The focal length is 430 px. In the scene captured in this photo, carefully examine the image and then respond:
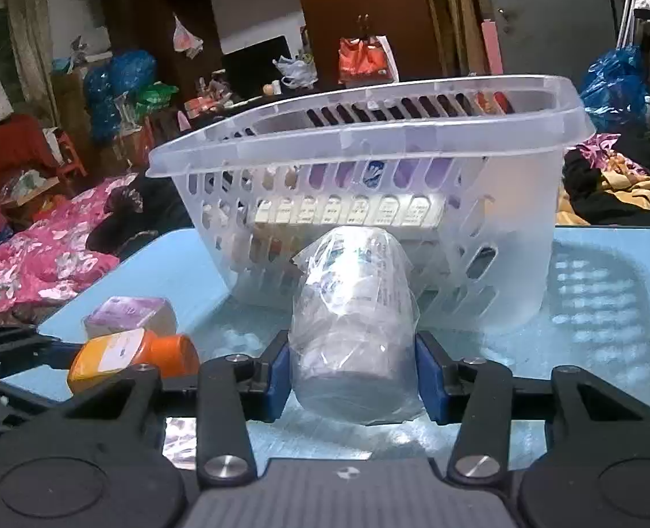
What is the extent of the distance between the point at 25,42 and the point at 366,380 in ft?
12.913

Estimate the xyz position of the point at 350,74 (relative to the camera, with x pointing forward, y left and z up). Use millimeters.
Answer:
(2251, -130, 1063)

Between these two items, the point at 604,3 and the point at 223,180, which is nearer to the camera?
the point at 223,180

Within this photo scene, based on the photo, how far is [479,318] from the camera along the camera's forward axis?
0.233 m

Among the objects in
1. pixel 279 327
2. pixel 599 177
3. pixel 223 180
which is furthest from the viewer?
pixel 599 177

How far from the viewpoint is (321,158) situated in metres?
0.198

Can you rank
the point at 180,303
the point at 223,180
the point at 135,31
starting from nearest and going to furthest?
the point at 223,180, the point at 180,303, the point at 135,31

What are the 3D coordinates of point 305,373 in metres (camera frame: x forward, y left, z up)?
(0.121, 0.006, -0.031)

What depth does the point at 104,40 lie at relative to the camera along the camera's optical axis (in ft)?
10.024

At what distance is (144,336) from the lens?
237mm

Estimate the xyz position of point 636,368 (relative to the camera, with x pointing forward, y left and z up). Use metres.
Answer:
(0.173, -0.157, -0.056)

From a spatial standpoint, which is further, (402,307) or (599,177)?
(599,177)

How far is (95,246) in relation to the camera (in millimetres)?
1215

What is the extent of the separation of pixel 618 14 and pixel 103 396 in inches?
108.33

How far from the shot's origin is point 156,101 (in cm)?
275.3

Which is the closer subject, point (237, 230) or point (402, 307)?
point (402, 307)

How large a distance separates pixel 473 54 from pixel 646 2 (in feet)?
4.801

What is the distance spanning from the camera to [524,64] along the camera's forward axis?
2.105m

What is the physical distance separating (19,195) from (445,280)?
2906 millimetres

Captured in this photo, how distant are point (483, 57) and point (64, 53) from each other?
10.811 ft

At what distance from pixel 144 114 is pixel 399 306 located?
10.243 ft

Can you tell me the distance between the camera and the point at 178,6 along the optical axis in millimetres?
2689

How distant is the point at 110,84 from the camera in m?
2.726
